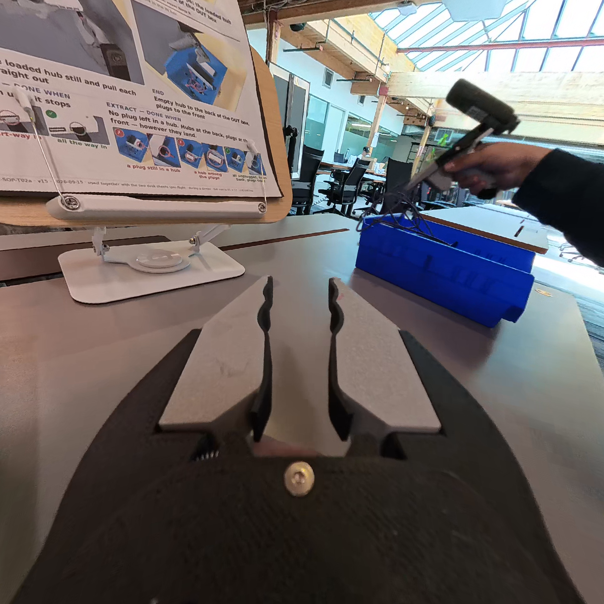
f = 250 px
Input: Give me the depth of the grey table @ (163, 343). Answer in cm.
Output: Close to 25.9 cm.
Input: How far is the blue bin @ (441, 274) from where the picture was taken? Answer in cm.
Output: Depth: 42.7 cm.
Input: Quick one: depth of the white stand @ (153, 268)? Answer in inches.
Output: Maybe 14.5 in.
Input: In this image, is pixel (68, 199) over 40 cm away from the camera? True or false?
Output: false
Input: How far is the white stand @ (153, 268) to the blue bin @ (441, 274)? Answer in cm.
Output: It comes to 45.5 cm.
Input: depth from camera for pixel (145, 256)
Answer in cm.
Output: Looks like 38.4 cm.
